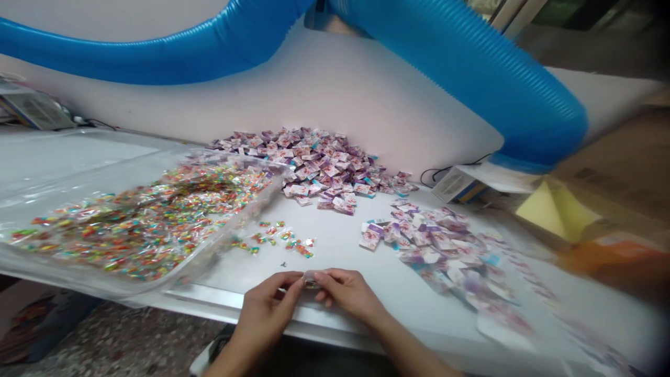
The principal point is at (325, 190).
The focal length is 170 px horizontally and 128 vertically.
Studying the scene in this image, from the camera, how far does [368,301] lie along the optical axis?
24.3 cm

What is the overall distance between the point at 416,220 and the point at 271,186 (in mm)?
461

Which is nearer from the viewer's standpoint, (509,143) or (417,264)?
(417,264)

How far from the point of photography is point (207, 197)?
45.9 centimetres

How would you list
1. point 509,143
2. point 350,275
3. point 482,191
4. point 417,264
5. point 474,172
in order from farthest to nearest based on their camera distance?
point 482,191, point 474,172, point 509,143, point 417,264, point 350,275

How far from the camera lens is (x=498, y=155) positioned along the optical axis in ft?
1.756

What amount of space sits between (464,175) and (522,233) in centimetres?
32.7

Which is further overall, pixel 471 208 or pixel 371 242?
pixel 471 208

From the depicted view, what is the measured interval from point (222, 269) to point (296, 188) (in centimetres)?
33.2

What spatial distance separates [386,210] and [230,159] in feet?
1.985

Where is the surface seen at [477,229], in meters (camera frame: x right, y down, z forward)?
(0.531, 0.179, 0.582)

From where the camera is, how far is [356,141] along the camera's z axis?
2.404 ft

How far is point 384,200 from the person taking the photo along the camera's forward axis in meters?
0.637

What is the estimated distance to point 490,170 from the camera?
559mm

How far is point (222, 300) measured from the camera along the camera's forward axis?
0.283 meters

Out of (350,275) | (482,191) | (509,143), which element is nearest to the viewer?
(350,275)

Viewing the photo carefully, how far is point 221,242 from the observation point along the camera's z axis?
14.01 inches

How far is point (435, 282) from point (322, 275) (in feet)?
0.857

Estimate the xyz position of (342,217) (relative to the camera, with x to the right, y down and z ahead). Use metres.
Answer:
(0.052, 0.108, 0.513)

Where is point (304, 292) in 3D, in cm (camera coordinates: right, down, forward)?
(-3.6, 23.7, 29.2)

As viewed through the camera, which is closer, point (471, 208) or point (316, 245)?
point (316, 245)

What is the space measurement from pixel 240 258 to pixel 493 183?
785 millimetres

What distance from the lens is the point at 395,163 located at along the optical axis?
0.800 meters
